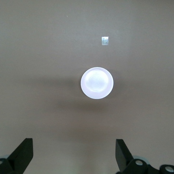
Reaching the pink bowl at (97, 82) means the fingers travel 63mm right, 50mm up and 397mm forward.
